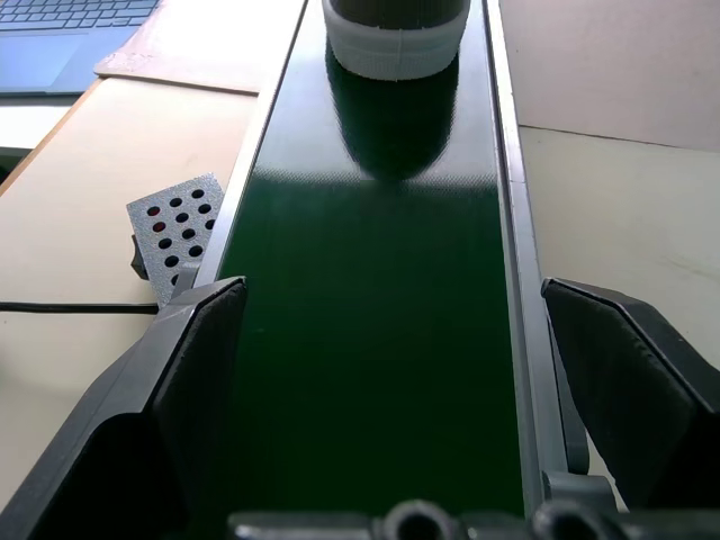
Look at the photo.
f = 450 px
Operator: farther from camera: pixel (x=317, y=53) or the belt near (x=383, y=315)?
Robot: Pixel (x=317, y=53)
Operator: Tell me if pixel (x=507, y=408) is nearer to the camera than 3in.
Robot: No
Operator: Is pixel (x=657, y=331) more distant from the camera than 1in?
Robot: Yes
Operator: I wonder if pixel (x=430, y=66) is further away from the camera than pixel (x=171, y=171).
Robot: No
Operator: What's the straight distance from pixel (x=171, y=241) over to the belt near (x=383, y=315)? Answer in inches. A rough figure will do.
Robot: 4in
Operator: I need to know which of pixel (x=663, y=87) and pixel (x=171, y=241) is farther from the camera.
Robot: Pixel (x=663, y=87)
